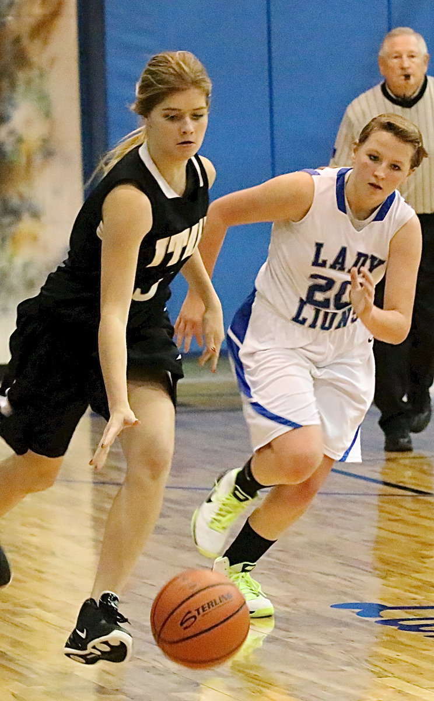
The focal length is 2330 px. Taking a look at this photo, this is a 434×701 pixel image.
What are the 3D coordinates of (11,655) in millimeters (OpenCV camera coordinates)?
(-544, 806, 6176)

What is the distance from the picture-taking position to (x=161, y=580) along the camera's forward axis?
24.7ft

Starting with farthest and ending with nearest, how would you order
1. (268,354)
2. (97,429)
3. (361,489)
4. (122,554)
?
(97,429), (361,489), (268,354), (122,554)

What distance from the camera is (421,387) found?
1261 centimetres

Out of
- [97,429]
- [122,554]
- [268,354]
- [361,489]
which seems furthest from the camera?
[97,429]

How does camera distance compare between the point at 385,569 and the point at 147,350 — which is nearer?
the point at 147,350

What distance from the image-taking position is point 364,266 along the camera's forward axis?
23.2 ft

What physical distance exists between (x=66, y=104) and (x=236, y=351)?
8714mm

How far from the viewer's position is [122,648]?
5500 millimetres

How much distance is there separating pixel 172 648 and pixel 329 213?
1.94 metres

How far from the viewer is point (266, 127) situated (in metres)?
15.9

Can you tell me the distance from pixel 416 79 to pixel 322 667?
6247 millimetres

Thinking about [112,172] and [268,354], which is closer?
[112,172]

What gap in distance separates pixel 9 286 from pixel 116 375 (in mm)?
10613

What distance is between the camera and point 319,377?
7.14 m

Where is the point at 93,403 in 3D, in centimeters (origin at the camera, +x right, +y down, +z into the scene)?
(-32, 14, 599)

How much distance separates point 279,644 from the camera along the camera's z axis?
6355 millimetres

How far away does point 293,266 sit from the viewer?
7.16m

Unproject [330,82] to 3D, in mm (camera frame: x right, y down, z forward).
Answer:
(776, -1830, 15977)

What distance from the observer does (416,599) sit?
7.10 meters

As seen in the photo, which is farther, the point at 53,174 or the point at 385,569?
the point at 53,174

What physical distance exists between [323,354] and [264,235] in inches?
348

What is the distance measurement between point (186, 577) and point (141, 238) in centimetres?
84
